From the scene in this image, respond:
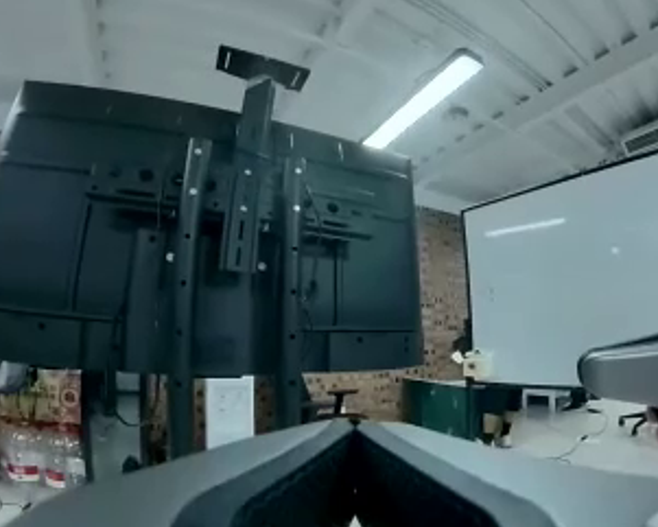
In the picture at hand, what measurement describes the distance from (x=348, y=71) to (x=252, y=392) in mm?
2270

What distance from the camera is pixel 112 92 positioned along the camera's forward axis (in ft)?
2.385

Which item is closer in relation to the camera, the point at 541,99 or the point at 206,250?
the point at 206,250

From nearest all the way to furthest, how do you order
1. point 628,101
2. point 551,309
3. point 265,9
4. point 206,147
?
point 206,147 < point 551,309 < point 265,9 < point 628,101

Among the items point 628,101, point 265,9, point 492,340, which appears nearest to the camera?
point 492,340

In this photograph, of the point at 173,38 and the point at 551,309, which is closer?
the point at 551,309

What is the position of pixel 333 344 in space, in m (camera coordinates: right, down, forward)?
(0.010, 0.194, 0.778)

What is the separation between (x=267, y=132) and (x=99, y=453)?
2187 millimetres

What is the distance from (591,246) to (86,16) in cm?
283.5

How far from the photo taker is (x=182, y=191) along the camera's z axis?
61.6 cm

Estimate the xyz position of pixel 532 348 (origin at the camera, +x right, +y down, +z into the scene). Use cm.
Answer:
(87.1, 37.1, 125.3)

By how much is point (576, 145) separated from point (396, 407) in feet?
10.561

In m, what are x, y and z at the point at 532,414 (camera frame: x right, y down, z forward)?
(2.379, 1.798, 3.302)

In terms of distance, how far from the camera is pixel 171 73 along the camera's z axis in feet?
7.033

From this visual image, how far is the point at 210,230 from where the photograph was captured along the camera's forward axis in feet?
2.331

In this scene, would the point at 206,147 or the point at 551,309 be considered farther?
the point at 551,309

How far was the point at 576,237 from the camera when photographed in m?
1.162

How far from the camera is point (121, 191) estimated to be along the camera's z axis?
60.4 centimetres

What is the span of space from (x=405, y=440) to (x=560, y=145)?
377.3 centimetres

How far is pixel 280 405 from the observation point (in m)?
0.616

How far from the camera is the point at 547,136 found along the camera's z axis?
2.689 meters

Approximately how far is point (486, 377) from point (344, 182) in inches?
43.12

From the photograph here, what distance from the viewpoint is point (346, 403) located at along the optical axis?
271.0 cm
